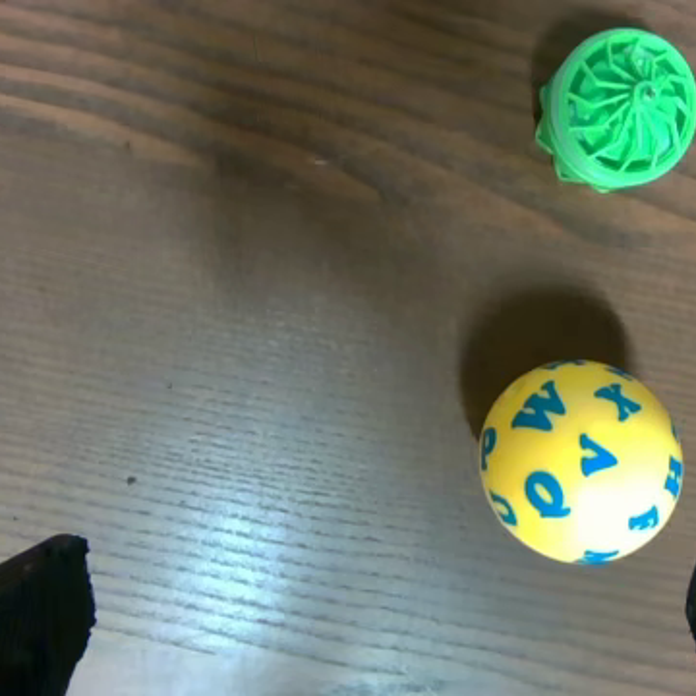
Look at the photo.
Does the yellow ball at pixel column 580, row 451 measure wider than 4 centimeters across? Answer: Yep
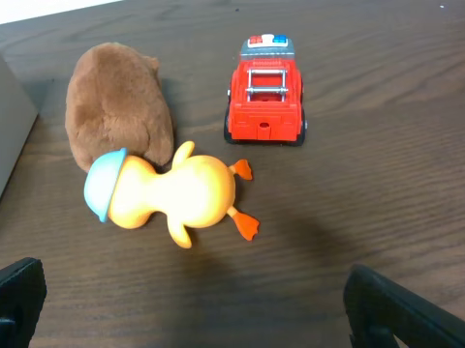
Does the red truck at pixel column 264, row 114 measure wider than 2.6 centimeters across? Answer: Yep
